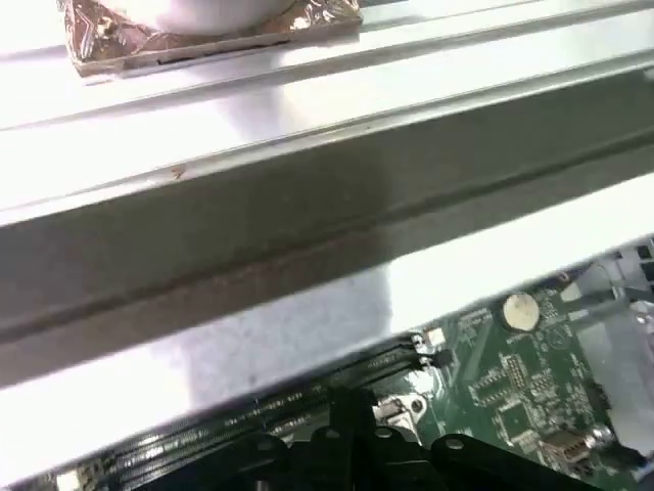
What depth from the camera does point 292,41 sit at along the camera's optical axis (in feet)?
0.75

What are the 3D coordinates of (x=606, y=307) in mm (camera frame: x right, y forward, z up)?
(166, 236, -33)

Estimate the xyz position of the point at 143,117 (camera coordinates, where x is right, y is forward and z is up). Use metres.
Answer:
(-0.092, 0.204, 0.068)

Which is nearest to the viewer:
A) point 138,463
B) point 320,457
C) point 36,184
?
point 320,457

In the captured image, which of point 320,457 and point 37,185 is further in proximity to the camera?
point 37,185

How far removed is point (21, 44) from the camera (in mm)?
202

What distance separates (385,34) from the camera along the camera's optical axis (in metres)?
0.24

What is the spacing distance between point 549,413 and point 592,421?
0.03 meters

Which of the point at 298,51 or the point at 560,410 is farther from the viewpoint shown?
the point at 298,51

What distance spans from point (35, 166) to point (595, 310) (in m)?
0.31

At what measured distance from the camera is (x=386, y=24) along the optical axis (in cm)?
24.0

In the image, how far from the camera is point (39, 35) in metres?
0.20

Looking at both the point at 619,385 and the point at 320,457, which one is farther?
the point at 619,385

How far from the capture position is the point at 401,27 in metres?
0.24

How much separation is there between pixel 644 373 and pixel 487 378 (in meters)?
0.11

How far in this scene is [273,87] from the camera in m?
0.22

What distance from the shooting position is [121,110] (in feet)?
0.67

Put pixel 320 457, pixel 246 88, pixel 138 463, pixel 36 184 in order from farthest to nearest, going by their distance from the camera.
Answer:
1. pixel 246 88
2. pixel 36 184
3. pixel 138 463
4. pixel 320 457

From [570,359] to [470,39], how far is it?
193 millimetres

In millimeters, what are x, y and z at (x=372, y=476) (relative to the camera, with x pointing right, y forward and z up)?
(11, 97, -54)

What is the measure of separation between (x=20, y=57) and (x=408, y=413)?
10.10 inches

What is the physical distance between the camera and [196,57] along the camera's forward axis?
0.22 m
